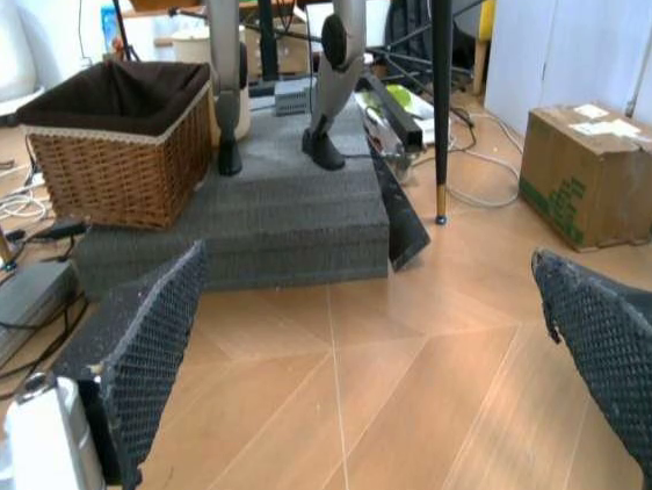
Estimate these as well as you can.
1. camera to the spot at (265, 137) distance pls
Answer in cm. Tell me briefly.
Depth: 135.9 cm.
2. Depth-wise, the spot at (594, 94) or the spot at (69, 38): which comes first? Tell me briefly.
Looks like the spot at (594, 94).
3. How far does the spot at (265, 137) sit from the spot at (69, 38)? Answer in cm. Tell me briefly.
Looks like 178.1 cm.
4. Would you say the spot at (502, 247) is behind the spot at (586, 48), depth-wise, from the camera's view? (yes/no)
No.
